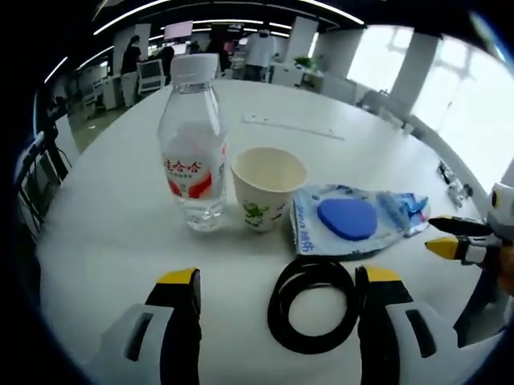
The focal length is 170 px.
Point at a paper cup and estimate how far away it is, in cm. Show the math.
Position in the image: (268, 174)
Endpoints: (244, 210), (283, 150)
Size in the image = √((283 - 244)² + (210 - 150)²) = 72 px
Actual size ≈ 7.8 cm
Distance from the camera = focal length · actual size / size in the image = 170 · 7.8 / 72 = 18.4 cm
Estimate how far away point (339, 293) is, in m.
0.167
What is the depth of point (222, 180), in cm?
14.9
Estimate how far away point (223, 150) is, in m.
0.129
